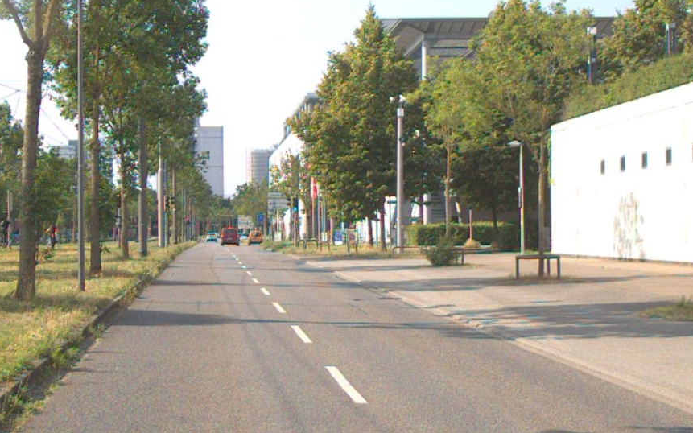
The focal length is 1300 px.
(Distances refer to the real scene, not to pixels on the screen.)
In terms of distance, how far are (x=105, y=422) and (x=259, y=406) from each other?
155 cm

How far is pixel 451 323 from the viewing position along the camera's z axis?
71.2ft

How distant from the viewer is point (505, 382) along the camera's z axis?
13452 millimetres

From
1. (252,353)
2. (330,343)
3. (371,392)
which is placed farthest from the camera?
(330,343)

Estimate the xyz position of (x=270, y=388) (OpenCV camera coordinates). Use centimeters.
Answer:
(-73, 156, 1234)

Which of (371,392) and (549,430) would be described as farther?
(371,392)

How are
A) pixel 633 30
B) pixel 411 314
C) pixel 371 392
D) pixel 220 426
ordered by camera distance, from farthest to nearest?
1. pixel 633 30
2. pixel 411 314
3. pixel 371 392
4. pixel 220 426

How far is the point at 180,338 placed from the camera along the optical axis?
1744 centimetres

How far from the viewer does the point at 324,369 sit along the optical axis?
14065 millimetres

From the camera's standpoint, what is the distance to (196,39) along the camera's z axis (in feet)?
111

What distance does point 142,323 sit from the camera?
2026cm

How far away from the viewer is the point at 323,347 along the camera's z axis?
54.5 feet

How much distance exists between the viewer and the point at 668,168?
4431 cm

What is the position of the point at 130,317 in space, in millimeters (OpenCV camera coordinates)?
(-3556, 1583, 21217)

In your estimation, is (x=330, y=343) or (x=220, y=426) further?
(x=330, y=343)

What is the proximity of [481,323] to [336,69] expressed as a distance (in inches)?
1772

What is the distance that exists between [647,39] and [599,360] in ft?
175

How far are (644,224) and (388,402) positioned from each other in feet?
120

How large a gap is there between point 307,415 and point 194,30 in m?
24.9

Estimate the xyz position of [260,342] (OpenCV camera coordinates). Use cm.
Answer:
(-113, 159, 1708)

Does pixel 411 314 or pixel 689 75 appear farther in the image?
pixel 689 75

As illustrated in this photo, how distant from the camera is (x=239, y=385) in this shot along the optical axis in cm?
1238

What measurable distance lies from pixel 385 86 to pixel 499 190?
872cm
